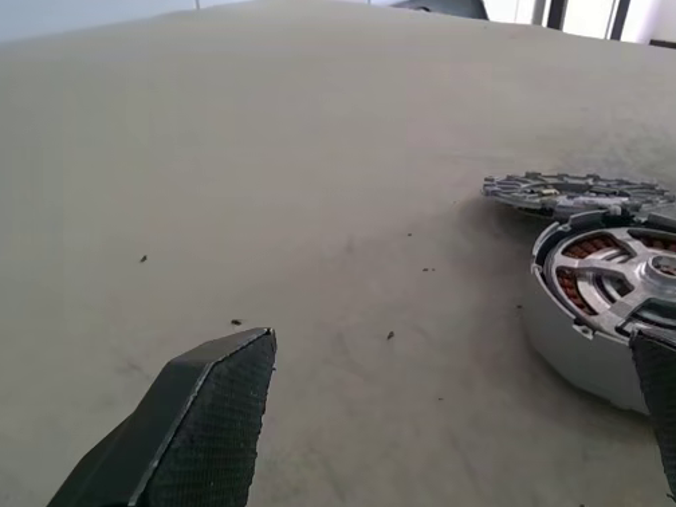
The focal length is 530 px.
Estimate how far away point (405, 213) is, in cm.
25.3
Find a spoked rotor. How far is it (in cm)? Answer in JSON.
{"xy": [663, 272], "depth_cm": 17.5}
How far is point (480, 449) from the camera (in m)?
0.15
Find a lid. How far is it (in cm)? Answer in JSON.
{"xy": [576, 192], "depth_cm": 24.8}
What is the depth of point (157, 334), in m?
0.18
